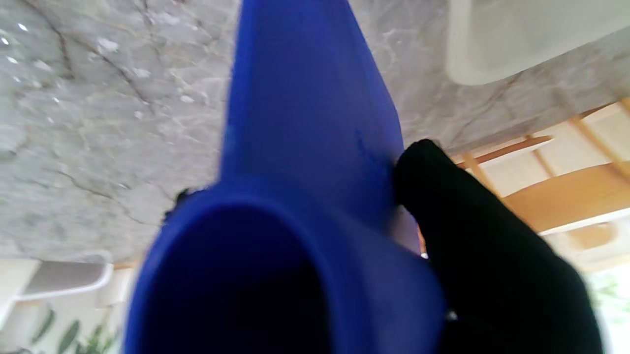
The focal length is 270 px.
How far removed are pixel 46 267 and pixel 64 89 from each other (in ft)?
1.676

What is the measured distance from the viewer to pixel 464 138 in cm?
32.5

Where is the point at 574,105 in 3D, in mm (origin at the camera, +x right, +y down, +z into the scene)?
(304, -84, 302)

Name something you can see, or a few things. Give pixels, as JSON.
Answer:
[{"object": "scraper", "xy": [300, 148]}]

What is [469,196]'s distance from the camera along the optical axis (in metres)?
0.069

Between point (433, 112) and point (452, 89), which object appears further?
point (433, 112)

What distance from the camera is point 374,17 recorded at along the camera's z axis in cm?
15.6

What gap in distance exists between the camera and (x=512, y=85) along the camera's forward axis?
244 mm

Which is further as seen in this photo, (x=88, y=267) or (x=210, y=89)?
(x=88, y=267)

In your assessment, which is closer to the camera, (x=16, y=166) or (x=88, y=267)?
(x=16, y=166)

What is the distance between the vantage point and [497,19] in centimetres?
16.7

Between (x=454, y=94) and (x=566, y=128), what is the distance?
0.694 ft

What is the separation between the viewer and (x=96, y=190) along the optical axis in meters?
0.264

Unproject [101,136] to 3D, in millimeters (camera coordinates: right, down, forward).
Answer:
(-154, -31, 199)

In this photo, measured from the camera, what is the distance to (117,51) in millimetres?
144

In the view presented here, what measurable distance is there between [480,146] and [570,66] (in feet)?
0.429

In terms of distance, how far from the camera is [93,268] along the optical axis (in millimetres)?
488

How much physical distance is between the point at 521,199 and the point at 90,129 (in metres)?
0.428
